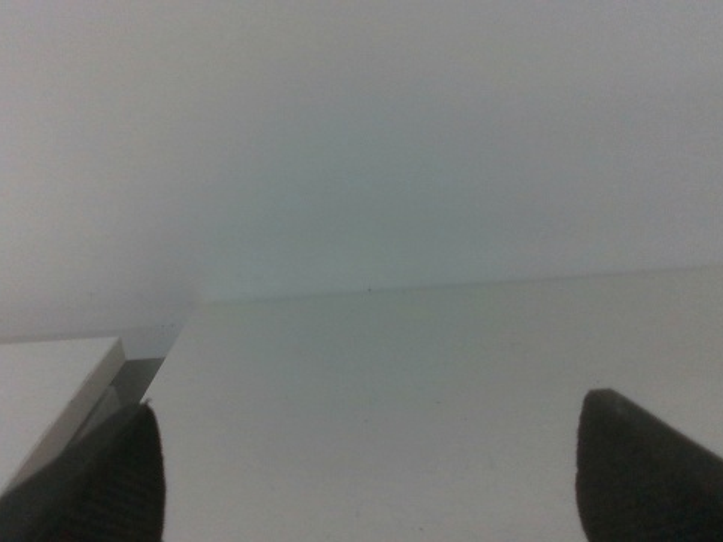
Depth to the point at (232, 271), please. Roughly 66.2 cm.
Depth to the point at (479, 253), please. Roughly 64.7 cm.
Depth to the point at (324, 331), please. Roughly 59.5 cm.
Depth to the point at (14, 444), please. Roughly 47.9 cm.
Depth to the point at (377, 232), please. Roughly 64.0 cm.
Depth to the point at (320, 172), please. Roughly 61.9 cm.
